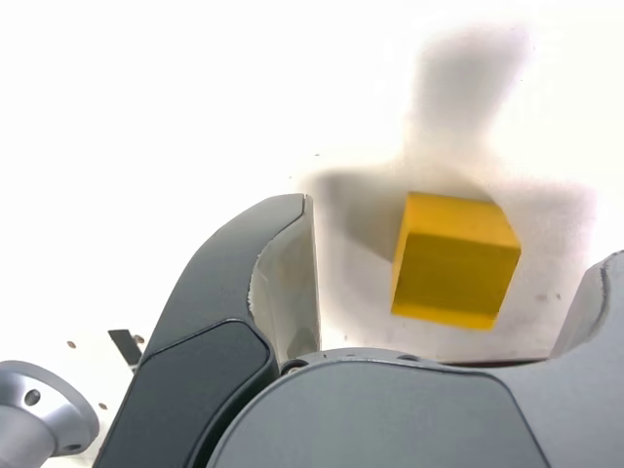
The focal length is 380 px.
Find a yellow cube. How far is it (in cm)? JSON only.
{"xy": [458, 248], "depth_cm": 14.1}
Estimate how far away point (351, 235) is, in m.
0.19
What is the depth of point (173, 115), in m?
0.18
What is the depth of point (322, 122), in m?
0.17
